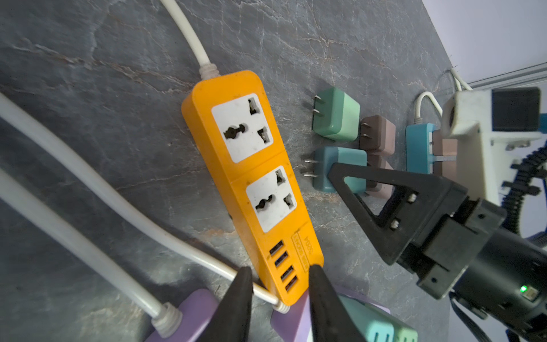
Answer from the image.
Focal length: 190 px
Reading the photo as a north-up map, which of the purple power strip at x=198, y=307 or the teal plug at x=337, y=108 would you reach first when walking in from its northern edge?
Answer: the teal plug
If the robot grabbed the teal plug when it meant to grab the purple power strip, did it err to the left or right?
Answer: right
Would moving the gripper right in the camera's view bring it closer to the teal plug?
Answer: yes
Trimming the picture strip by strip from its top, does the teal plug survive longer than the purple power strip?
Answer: no
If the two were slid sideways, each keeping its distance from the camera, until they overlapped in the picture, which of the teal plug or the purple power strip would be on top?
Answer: the purple power strip
